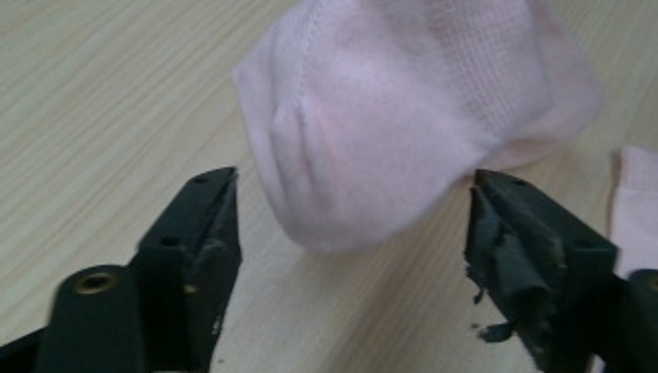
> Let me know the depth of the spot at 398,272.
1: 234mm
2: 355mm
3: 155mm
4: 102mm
3
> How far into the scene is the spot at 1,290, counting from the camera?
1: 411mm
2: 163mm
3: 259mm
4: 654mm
2
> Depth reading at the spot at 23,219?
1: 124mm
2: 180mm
2
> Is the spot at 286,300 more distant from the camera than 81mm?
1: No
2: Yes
2
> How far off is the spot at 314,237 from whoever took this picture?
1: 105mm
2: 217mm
1
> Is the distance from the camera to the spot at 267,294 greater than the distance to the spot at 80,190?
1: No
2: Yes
1
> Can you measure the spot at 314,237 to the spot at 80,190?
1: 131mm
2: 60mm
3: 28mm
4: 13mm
1
